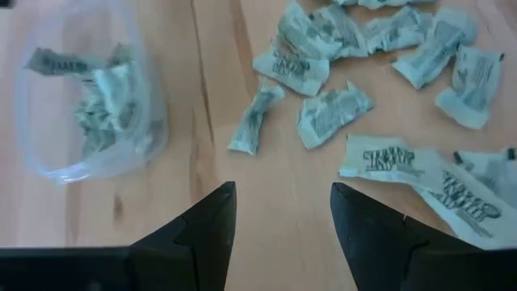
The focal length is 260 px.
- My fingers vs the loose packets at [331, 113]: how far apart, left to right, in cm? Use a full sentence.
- The side offset from the fingertips to the loose packets at [331, 113] works out to 3.7 cm to the right.
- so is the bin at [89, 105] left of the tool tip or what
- Yes
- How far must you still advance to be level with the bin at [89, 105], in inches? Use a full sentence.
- The remaining forward travel before the fingers are even with the bin at [89, 105] is 3.3 in.
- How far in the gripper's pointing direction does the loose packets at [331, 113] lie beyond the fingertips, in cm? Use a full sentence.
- The approach depth from the fingertips to the loose packets at [331, 113] is about 7.8 cm.
